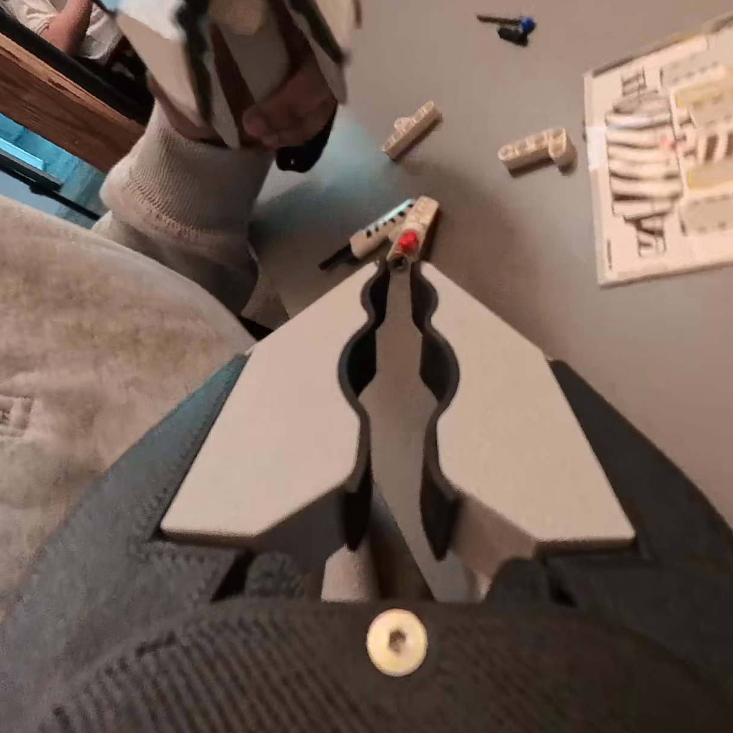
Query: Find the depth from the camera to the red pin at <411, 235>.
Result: It's 21.4 cm away.
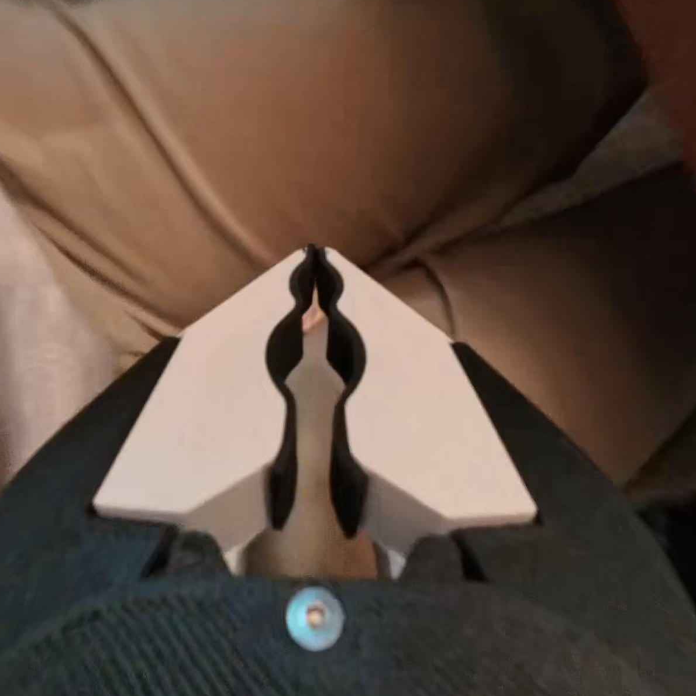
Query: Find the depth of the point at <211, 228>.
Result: It's 18.6 cm away.
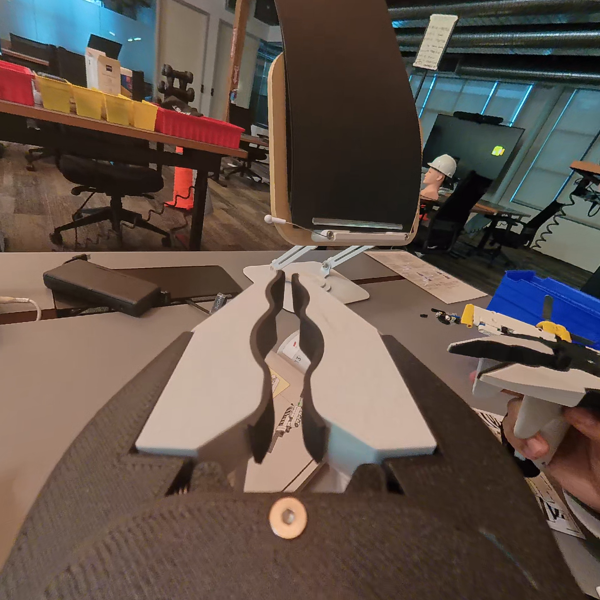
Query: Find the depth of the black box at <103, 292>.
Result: It's 38.3 cm away.
